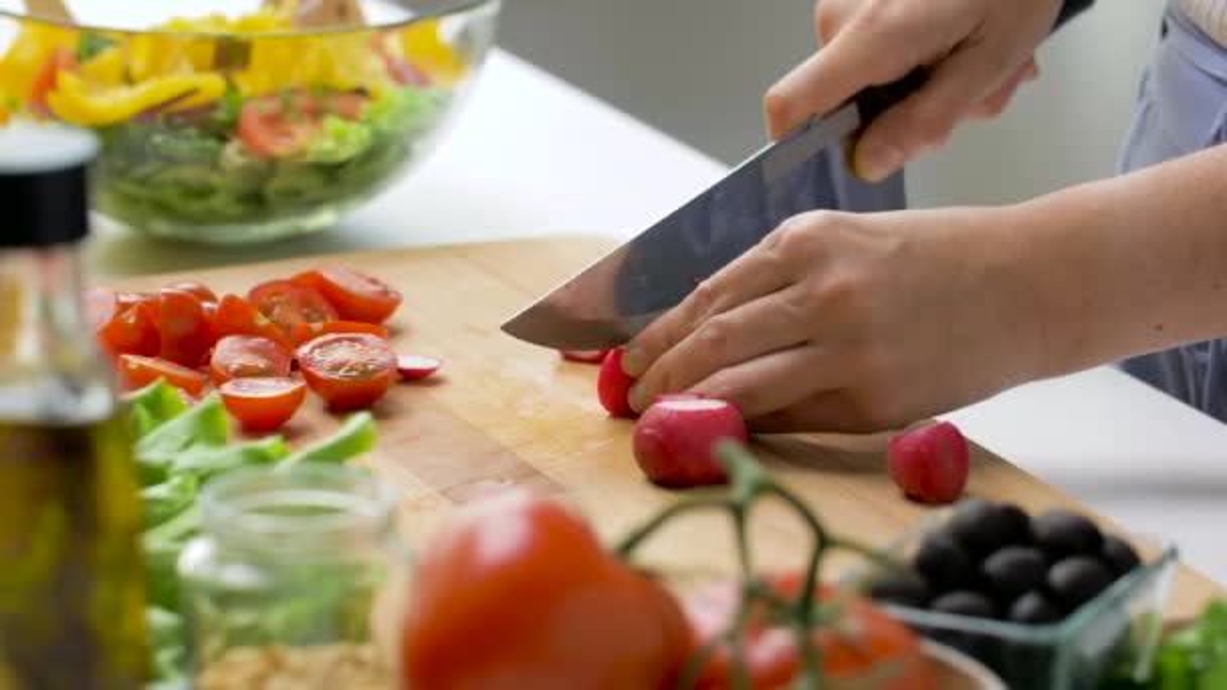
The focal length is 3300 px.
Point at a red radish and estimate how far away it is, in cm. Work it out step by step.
Pixel: (685, 440)
Opposite edges: (636, 461), (739, 414)
Span in pixels = √((739 − 636)² + (461 − 414)²) = 113 px
Physical span ≈ 3.9 cm
Distance = focal length × physical span / span in pixels = 3300 × 3.9 / 113 = 113.9 cm
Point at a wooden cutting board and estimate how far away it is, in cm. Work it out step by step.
Pixel: (574, 432)
Opposite edges: (138, 279), (1195, 610)
Span in pixels = √((1195 − 138)² + (610 − 279)²) = 1108 px
Physical span ≈ 39.5 cm
Distance = focal length × physical span / span in pixels = 3300 × 39.5 / 1108 = 117.6 cm
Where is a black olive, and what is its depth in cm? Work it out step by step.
Pixel: (1066, 533)
Opposite edges: (1032, 527), (1102, 539)
Span in pixels = √((1102 − 1032)² + (539 − 527)²) = 71 px
Physical span ≈ 2.0 cm
Distance = focal length × physical span / span in pixels = 3300 × 2.0 / 71 = 93.0 cm
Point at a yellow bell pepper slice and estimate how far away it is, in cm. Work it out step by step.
Pixel: (130, 97)
Opposite edges: (49, 105), (225, 87)
Span in pixels = √((225 − 49)² + (105 − 87)²) = 177 px
Physical span ≈ 6.9 cm
Distance = focal length × physical span / span in pixels = 3300 × 6.9 / 177 = 128.6 cm
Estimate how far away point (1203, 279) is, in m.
1.148
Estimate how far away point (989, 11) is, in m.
1.308
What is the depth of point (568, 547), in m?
0.838
